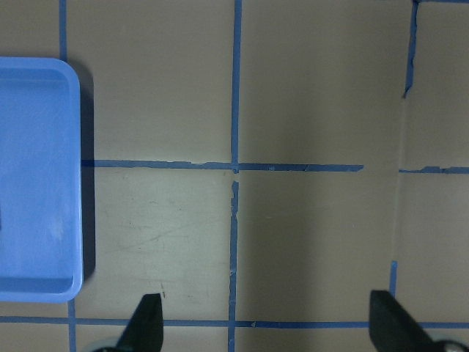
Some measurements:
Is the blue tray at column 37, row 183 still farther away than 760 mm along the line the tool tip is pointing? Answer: No
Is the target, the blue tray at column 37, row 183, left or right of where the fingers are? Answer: Aligning the TCP with the blue tray at column 37, row 183 requires a shift to the left.
